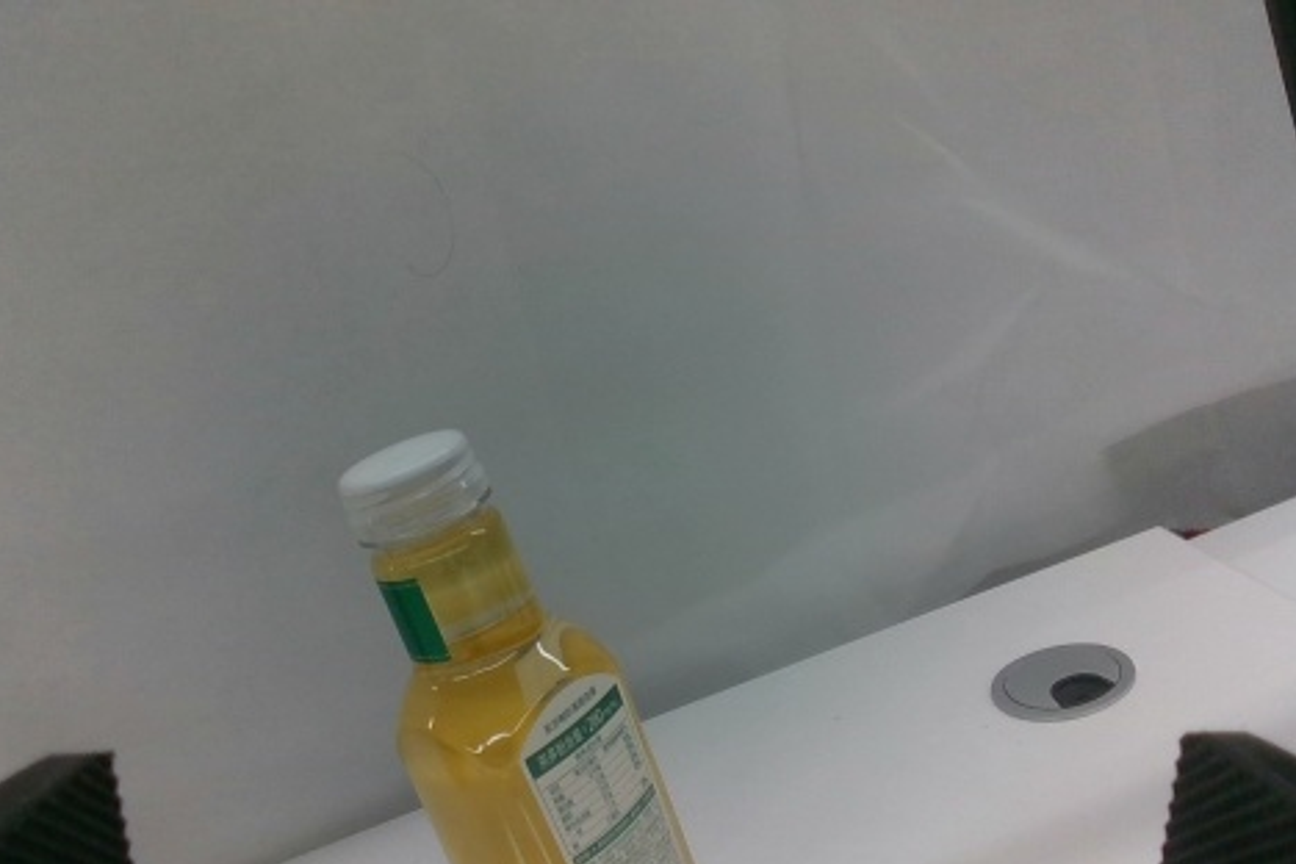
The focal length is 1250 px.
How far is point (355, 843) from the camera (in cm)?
59.0
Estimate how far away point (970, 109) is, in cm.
58.8
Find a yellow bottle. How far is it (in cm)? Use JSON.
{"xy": [541, 790], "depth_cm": 34.7}
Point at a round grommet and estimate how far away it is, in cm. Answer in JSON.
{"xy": [1075, 682], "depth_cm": 50.3}
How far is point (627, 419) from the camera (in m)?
0.587
